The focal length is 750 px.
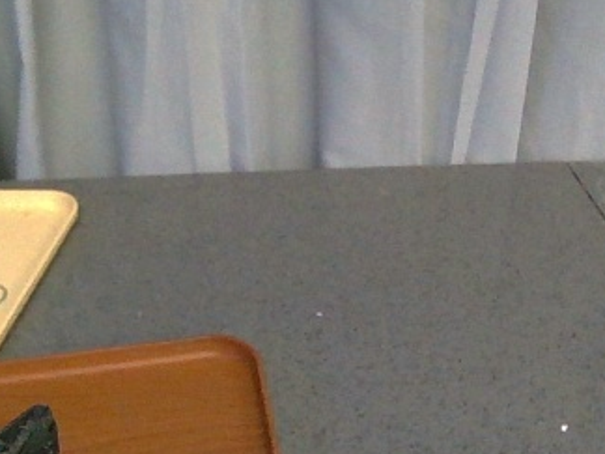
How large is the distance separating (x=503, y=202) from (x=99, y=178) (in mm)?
366

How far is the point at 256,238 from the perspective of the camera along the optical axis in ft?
1.970

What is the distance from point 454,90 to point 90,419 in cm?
41.1

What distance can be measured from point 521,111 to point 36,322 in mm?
441

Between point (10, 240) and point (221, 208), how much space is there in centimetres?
17.4

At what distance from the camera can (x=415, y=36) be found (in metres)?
0.614

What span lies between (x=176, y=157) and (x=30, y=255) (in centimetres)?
17.0

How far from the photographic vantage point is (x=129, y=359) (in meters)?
0.466

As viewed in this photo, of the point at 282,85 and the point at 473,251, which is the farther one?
the point at 282,85

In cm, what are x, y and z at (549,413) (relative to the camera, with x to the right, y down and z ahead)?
(14.4, 10.9, 42.7)

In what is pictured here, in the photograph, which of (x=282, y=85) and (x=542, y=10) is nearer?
(x=542, y=10)

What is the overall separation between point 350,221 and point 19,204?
0.285 m

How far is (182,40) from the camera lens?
623mm

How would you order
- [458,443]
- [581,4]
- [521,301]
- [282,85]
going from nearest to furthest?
[458,443], [521,301], [581,4], [282,85]

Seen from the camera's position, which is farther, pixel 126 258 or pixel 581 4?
pixel 581 4

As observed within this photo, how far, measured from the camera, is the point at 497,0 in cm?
59.9

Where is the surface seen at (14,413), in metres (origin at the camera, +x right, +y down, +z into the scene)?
(-0.170, 0.110, 0.433)

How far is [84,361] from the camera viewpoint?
1.517 feet

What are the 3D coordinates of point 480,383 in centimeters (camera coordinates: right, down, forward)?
(10.9, 9.6, 44.9)

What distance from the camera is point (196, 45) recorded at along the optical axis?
0.629 metres

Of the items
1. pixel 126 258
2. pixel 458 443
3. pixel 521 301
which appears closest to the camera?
pixel 458 443

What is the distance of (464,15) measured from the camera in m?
0.613

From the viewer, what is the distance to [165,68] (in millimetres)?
637
